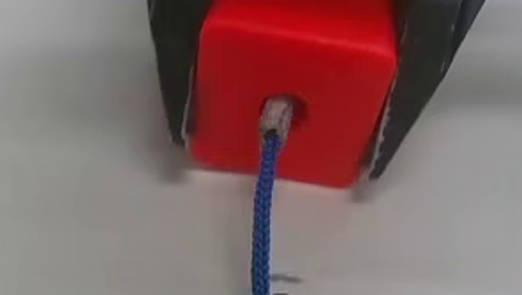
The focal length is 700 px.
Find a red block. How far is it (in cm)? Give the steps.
Location: (298, 22)
Opposite edges: (200, 45), (392, 77)
Size in pixels = √((392 - 200)² + (77 - 45)²) = 195 px
True size ≈ 2.9 cm
Distance = focal length · true size / size in pixels = 700 · 2.9 / 195 = 10.4 cm
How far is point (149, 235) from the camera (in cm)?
11.7
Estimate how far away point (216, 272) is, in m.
0.11
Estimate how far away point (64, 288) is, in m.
0.11
